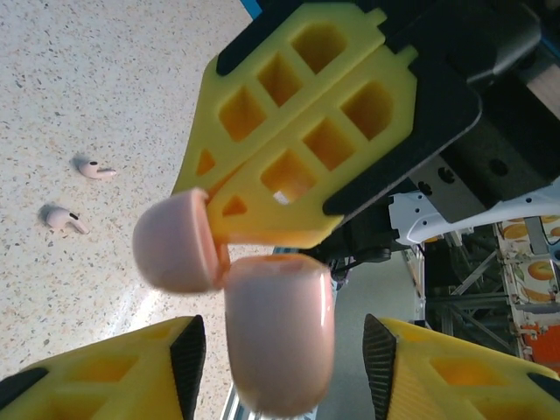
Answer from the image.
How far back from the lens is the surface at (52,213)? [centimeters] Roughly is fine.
26 centimeters
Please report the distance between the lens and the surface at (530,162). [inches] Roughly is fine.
4 inches
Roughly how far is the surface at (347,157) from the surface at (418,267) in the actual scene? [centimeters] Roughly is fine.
100 centimeters
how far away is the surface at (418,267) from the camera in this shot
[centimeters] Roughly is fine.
98 centimeters
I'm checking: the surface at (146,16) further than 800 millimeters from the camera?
no
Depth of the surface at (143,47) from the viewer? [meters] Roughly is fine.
0.37 meters
